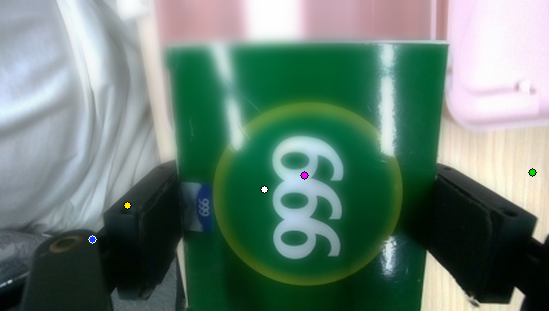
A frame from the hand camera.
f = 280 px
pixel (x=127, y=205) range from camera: 6 cm.
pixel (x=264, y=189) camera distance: 8 cm.
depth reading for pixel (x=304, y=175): 8 cm.
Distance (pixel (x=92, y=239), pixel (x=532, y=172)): 40 cm.
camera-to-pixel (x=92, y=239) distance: 6 cm.
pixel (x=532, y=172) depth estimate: 30 cm.
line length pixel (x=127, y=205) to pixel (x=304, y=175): 4 cm.
